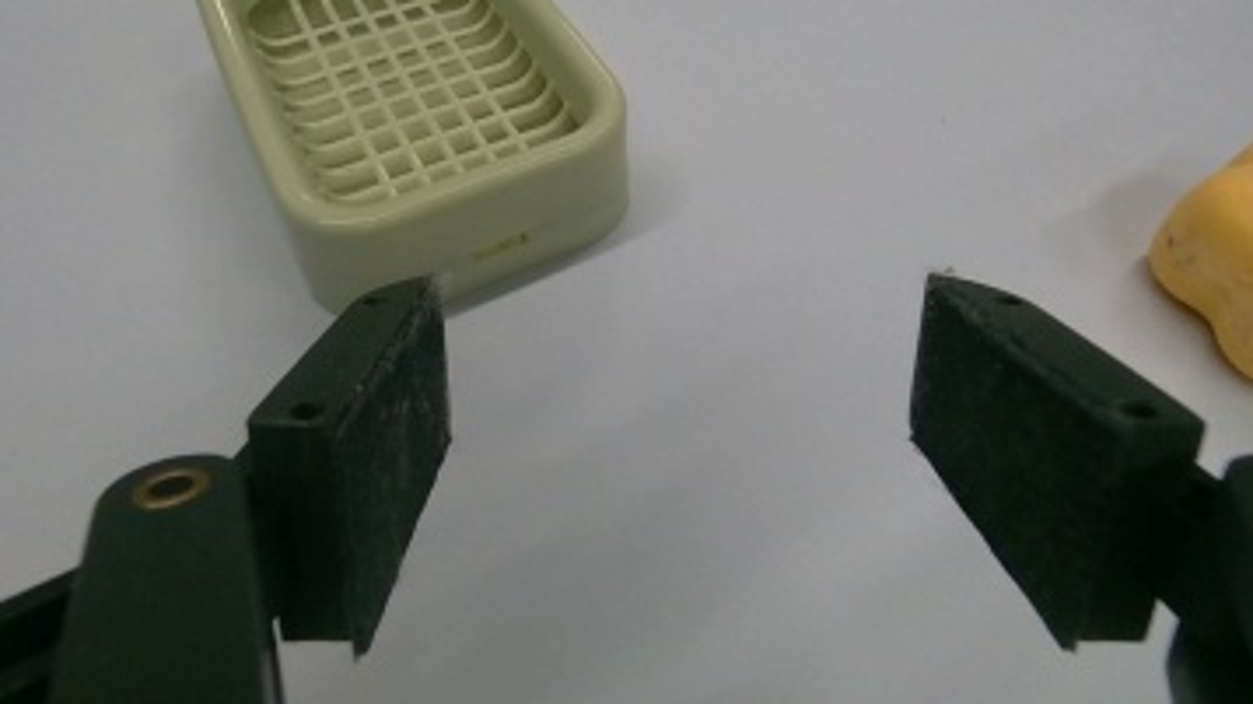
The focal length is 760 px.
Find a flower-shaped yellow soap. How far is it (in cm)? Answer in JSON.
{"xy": [1247, 239], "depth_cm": 16.7}
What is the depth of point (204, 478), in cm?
6.7
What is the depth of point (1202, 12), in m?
0.267
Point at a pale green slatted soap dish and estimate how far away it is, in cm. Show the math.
Location: (428, 99)
Edge pixels: (261, 158), (572, 31)
Size in the image = √((572 − 261)² + (158 − 31)²) = 336 px
Real size ≈ 8.3 cm
Distance = focal length × real size ÷ size in the image = 760 × 8.3 ÷ 336 = 18.8 cm
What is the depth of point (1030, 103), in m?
0.234
